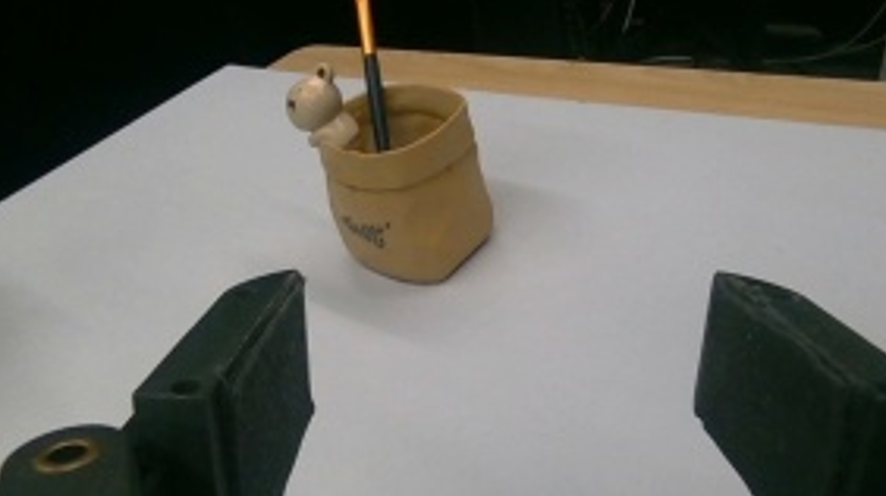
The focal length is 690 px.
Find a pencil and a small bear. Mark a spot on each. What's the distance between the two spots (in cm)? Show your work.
Pencil: pixel (366, 20), depth ~ 34.3 cm
Small bear: pixel (315, 111), depth ~ 31.6 cm
Gap in the image plane ~ 5.7 cm
Depth gap = 34.3 - 31.6 = 2.7 cm
Straight-line distance = sqrt(gap in the image plane**2 + depth gap**2) = sqrt(5.7**2 + 2.7**2) = 6.3 cm
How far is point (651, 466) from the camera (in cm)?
24.2
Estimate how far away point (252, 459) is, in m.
0.081
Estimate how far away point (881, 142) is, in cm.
35.2
